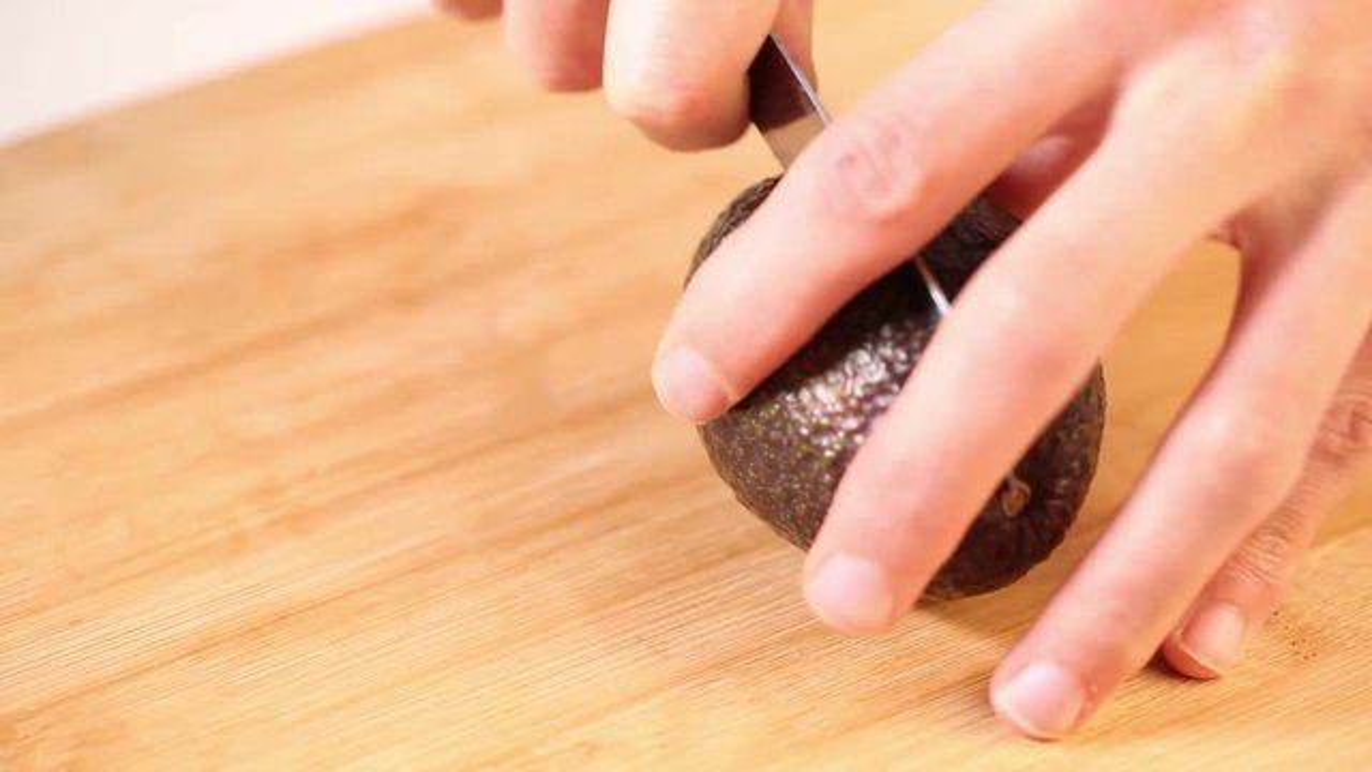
depth order the avocado at pixel (x=862, y=384) vs the surface at (x=50, y=511) - farther = surface at (x=50, y=511)
measured depth of the knife at pixel (x=800, y=123) (cm) = 45
the surface at (x=333, y=571) z-depth (cm) = 49
the surface at (x=157, y=269) camera range (cm) = 59
the surface at (x=329, y=254) observed depth (cm) = 59
the avocado at pixel (x=862, y=384) to the knife at pixel (x=800, y=123) dist (cm) = 5
